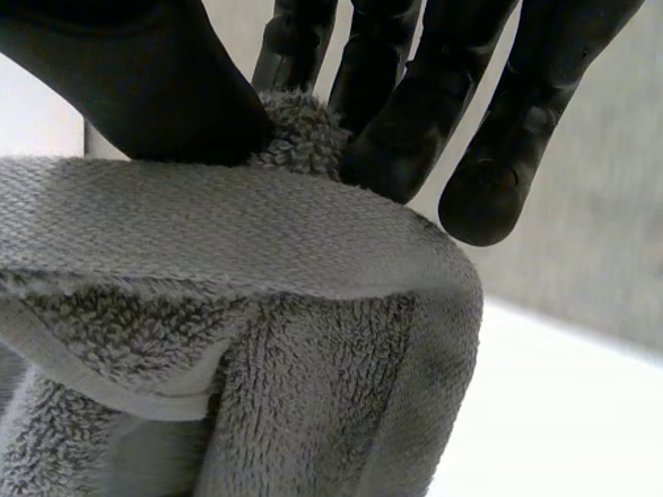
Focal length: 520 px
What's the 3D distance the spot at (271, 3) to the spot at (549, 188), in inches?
Around 18 in.
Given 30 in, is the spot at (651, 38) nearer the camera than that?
Yes.
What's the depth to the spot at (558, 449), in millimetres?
Around 454 mm.
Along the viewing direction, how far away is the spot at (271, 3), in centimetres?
Around 75 cm.
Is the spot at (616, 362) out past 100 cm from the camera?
No.
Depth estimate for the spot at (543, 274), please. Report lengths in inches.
Around 26 in.
